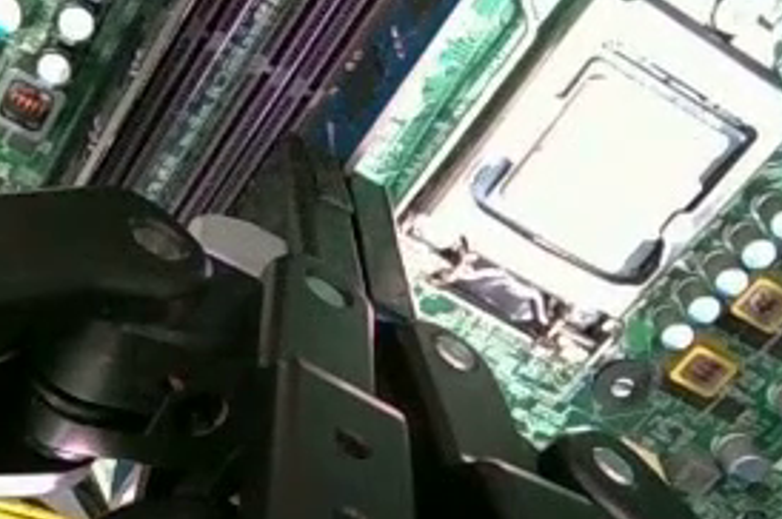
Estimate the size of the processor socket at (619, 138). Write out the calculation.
Actual size ≈ 5.6 cm
Edges: (520, 281), (699, 24)
Size in pixels = √((699 − 520)² + (281 − 24)²) = 313 px
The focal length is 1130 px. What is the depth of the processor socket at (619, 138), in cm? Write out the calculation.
Depth = focal length × actual size ÷ size in pixels = 1130 × 5.6 ÷ 313 = 20.2 cm
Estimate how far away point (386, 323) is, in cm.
13.0
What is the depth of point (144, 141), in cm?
20.4
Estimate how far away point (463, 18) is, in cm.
19.6
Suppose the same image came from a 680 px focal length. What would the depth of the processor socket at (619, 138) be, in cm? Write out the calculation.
Depth = focal length × actual size ÷ size in pixels = 680 × 5.6 ÷ 313 = 12.2 cm
